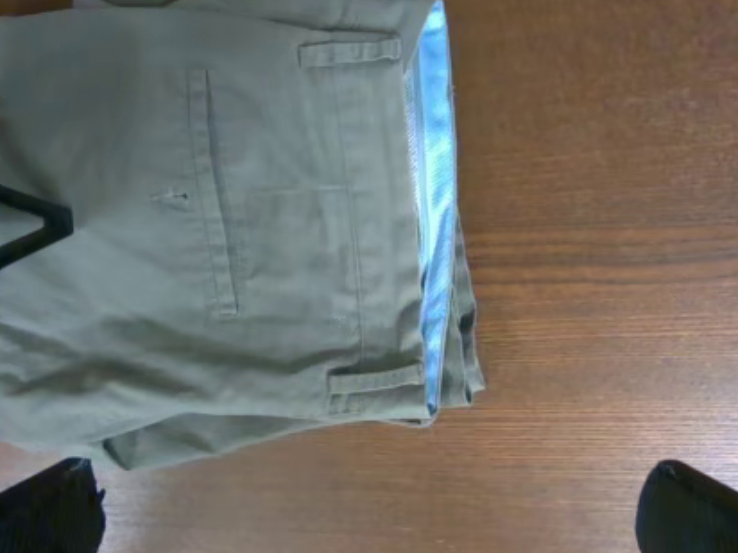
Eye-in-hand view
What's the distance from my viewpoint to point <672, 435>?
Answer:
Around 30 cm.
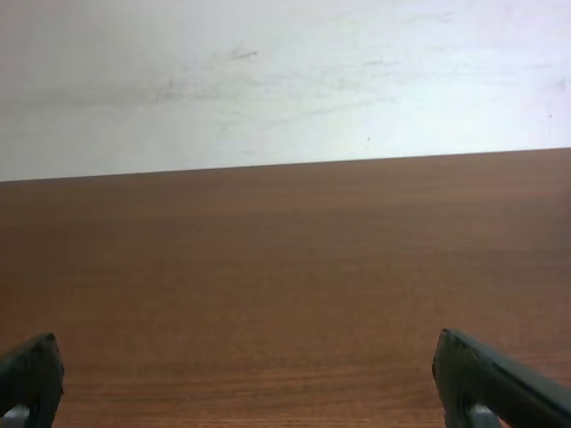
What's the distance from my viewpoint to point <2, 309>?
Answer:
Around 36 cm.
